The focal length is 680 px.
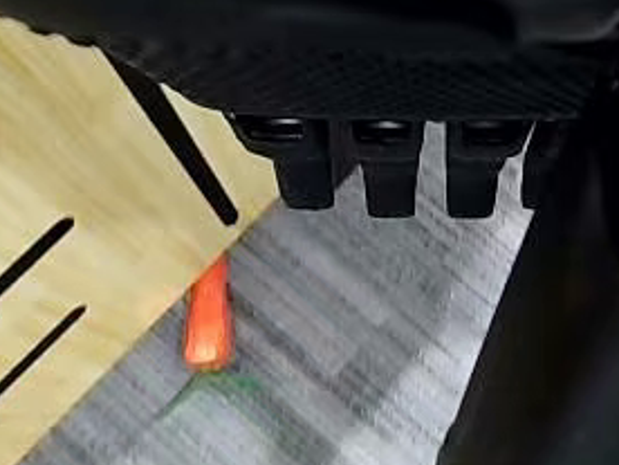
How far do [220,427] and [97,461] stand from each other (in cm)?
12.1

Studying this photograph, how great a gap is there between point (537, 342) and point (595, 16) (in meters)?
0.03

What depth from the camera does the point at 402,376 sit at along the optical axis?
2.234ft

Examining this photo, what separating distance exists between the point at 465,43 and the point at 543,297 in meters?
0.02

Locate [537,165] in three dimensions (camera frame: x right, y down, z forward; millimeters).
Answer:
(44, -13, 128)

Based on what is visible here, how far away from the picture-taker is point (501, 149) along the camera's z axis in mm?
123

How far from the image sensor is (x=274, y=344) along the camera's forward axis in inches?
28.01

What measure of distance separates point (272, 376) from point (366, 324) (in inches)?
4.25

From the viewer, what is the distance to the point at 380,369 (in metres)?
0.69

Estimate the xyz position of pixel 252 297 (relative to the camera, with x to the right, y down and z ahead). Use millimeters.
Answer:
(-56, 69, 730)

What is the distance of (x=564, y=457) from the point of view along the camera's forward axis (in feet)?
0.19

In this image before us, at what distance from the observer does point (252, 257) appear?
29.26 inches

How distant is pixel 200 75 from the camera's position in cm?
8.0

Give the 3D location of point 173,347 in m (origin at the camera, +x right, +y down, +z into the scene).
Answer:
(-0.133, 0.118, 0.726)

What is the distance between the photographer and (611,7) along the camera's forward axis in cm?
5.1

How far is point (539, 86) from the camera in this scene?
0.07 meters
